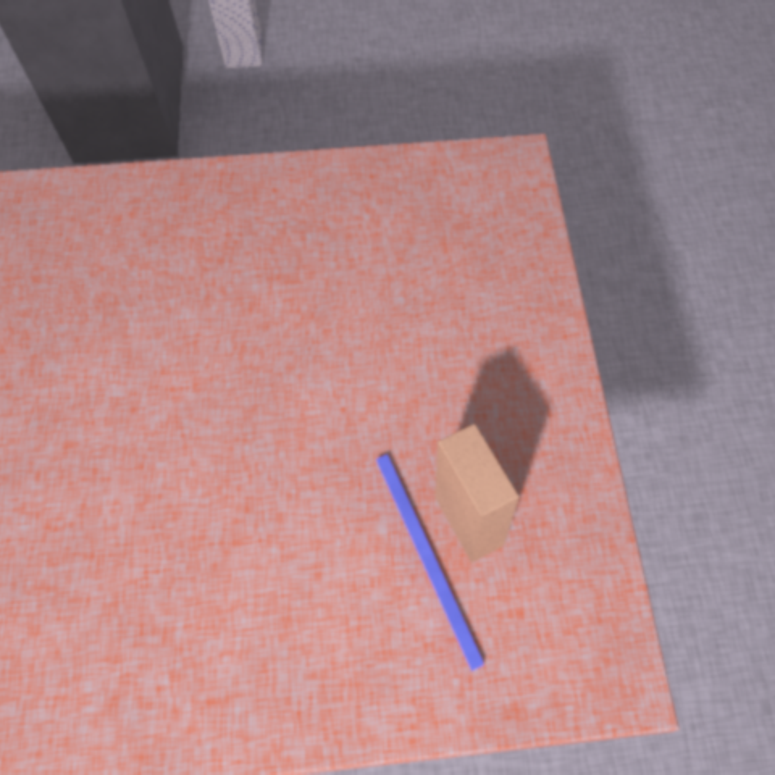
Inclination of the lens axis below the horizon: 63 deg
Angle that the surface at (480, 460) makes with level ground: 0 deg
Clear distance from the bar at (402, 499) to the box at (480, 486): 2.3 cm
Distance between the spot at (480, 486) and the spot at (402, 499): 13.5 cm
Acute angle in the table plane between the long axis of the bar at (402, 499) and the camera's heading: 19 deg
